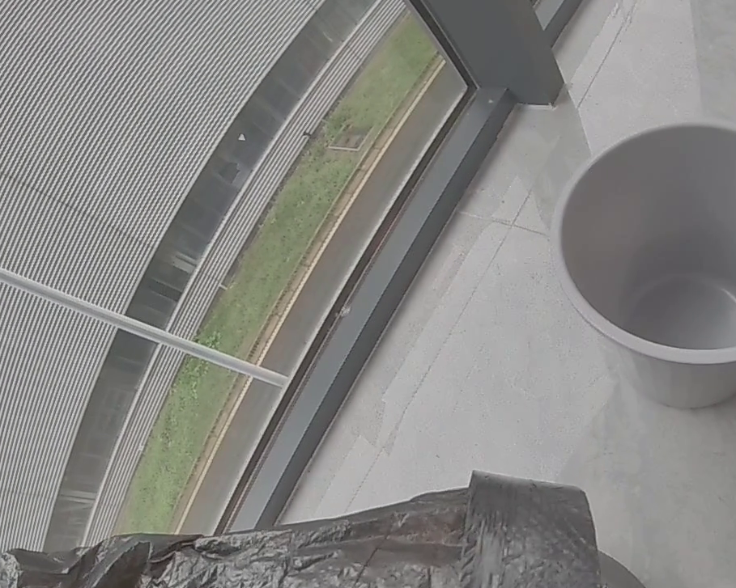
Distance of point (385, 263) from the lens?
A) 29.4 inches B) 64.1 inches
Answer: A) 29.4 inches
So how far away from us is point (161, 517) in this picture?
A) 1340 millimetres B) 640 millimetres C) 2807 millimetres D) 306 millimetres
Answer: B) 640 millimetres
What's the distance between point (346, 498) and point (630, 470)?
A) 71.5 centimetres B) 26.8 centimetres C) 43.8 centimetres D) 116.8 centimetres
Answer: C) 43.8 centimetres
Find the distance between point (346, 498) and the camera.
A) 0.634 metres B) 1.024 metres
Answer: A) 0.634 metres
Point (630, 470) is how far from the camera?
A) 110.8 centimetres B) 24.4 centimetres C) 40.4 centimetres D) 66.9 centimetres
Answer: C) 40.4 centimetres
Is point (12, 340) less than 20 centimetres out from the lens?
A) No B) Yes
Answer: A) No
